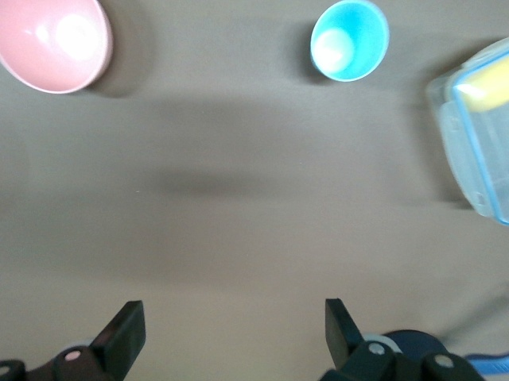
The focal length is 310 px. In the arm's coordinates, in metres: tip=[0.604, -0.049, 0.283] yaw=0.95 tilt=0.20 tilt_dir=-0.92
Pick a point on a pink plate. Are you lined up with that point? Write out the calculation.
Pink plate: pixel (56, 41)
Where the gripper would land: (258, 171)
Gap right in the image: about -0.255 m
Gap up in the image: about 0.173 m
Image right, in the arm's axes = (cos(yaw), sin(yaw)) = (cos(0.95), sin(0.95)) = (0.582, 0.813)
Image up, in the arm's axes = (-sin(yaw), cos(yaw)) = (-0.813, 0.582)
Move = gap right * image right + gap up * image up = -0.255 * (0.582, 0.813) + 0.173 * (-0.813, 0.582) = (-0.289, -0.107) m
New position = tip + move = (0.604, -0.049) + (-0.289, -0.107) = (0.315, -0.156) m
Length of the move = sqrt((-0.289)^2 + (-0.107)^2) = 0.308 m
Lined up (within 0.02 m)? 0.308 >= 0.02, so no
